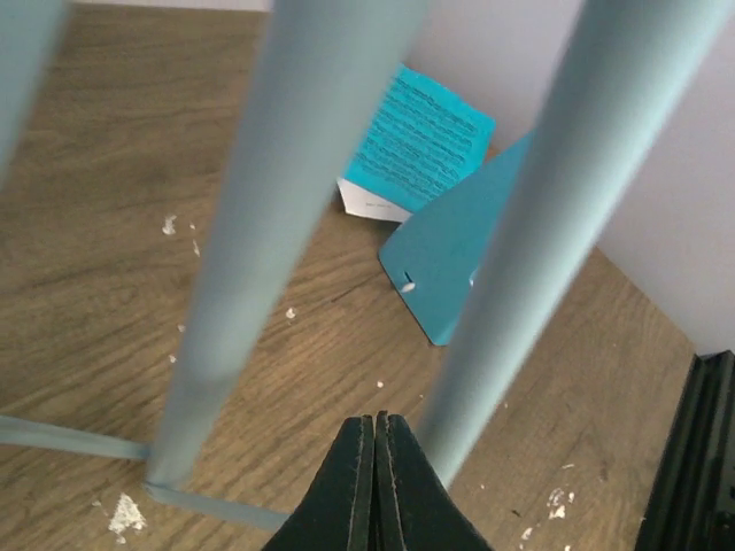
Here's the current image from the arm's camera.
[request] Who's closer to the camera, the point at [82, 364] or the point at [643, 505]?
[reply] the point at [82, 364]
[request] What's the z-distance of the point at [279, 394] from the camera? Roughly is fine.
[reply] 30 cm
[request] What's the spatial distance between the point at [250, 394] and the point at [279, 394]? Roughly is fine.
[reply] 2 cm
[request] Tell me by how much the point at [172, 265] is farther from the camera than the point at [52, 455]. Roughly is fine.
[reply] 9 cm
